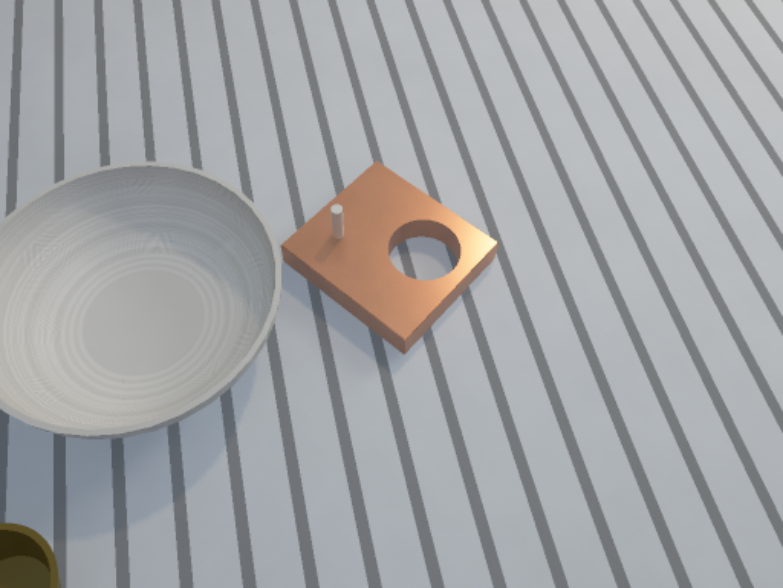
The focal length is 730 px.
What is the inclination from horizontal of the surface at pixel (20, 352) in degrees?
39°.
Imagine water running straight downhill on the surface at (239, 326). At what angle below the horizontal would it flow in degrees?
33°.
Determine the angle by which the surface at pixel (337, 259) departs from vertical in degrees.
90°.
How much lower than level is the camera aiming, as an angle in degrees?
59°.
